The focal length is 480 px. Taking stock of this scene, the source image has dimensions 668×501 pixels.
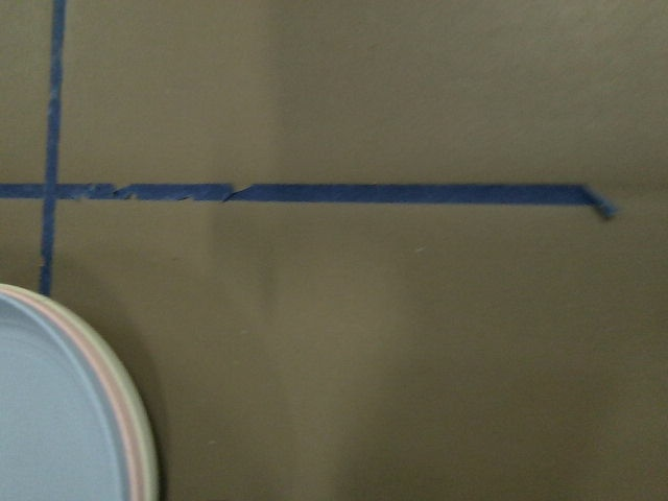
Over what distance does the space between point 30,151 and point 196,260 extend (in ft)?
0.459

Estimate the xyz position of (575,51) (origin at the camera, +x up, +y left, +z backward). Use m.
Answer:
(0.092, -0.112, -0.224)

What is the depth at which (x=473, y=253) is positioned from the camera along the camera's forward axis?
235 millimetres

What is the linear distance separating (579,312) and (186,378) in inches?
8.27

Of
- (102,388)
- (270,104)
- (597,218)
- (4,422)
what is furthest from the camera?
(4,422)

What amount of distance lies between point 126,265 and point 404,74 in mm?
193

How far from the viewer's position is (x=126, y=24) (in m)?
0.292

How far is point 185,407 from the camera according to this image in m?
0.276

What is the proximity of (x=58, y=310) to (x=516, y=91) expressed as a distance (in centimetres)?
26.4

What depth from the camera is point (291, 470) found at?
0.259 meters

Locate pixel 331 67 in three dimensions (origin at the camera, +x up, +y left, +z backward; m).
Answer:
(0.097, 0.002, -0.256)

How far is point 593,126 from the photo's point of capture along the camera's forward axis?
22.2 cm

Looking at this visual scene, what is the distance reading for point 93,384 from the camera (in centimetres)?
24.2

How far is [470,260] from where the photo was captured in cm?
23.5

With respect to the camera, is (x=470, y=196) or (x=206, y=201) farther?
(x=206, y=201)

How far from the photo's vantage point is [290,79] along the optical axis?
0.263 m

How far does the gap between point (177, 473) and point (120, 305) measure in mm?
103

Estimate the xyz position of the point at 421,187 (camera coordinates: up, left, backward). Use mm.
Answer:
(31, -43, -242)

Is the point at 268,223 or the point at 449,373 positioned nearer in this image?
the point at 449,373

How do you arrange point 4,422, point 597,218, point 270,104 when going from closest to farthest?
point 597,218
point 270,104
point 4,422

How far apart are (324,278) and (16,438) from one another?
21.9 cm

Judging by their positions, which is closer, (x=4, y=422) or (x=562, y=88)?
(x=562, y=88)

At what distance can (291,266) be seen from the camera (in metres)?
0.261
